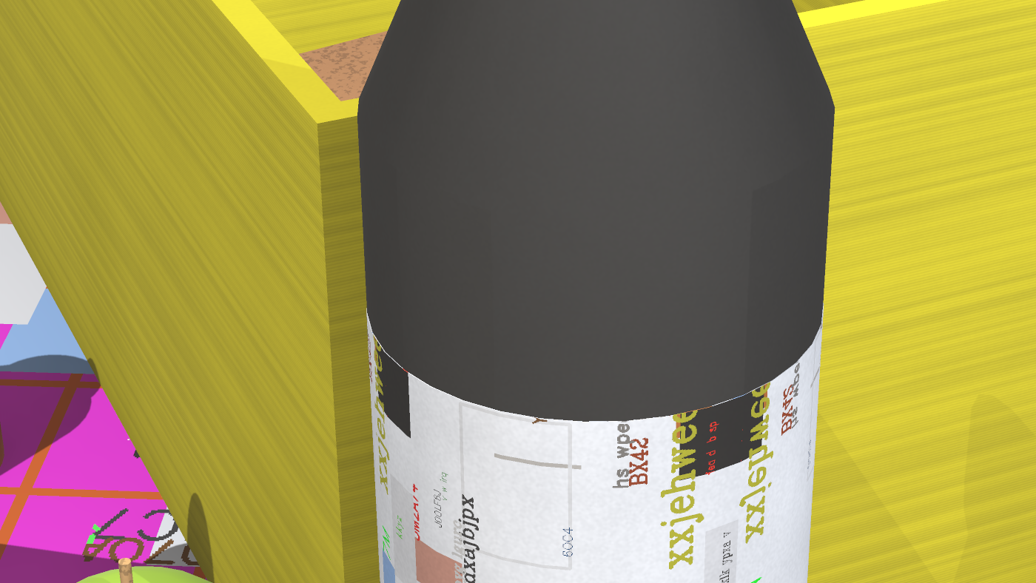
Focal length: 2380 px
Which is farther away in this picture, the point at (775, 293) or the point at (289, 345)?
the point at (289, 345)
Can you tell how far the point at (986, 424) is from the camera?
51.2 centimeters
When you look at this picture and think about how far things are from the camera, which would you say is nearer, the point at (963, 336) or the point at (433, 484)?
the point at (433, 484)
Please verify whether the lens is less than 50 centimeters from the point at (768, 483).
yes
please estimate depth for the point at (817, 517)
50.4 centimeters
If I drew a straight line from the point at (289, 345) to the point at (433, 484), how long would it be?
8.6 centimeters
